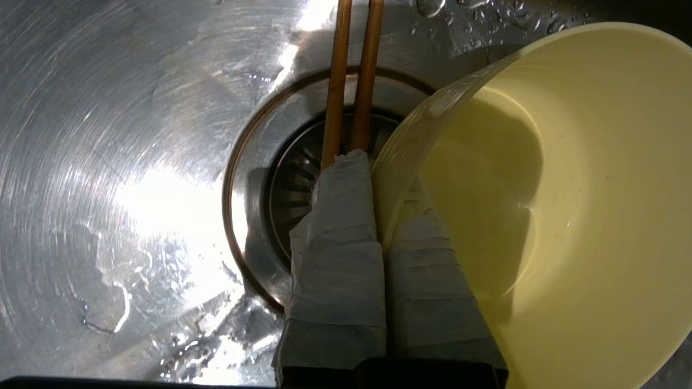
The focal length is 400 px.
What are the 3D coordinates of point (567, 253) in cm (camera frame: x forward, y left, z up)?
(17.9, -9.9, -2.6)

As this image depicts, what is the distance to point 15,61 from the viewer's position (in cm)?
16.3

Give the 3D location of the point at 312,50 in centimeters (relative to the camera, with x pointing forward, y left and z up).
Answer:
(18.5, 1.6, 6.8)

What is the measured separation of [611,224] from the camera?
0.169 metres

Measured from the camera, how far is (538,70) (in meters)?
0.148

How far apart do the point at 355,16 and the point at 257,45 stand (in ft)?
0.153

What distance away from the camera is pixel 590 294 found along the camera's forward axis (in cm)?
16.9

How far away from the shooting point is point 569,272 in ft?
0.578

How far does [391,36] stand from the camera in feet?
0.614

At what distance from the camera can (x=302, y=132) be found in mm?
182

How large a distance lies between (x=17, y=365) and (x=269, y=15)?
0.204 meters

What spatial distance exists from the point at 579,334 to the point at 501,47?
13.9 cm

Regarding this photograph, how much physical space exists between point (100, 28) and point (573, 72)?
19.1cm

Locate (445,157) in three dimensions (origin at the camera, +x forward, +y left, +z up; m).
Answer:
(0.171, -0.042, 0.016)

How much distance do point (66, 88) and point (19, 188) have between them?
53mm

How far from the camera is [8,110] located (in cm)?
16.6

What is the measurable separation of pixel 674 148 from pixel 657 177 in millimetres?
13

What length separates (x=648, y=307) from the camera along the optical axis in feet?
0.513
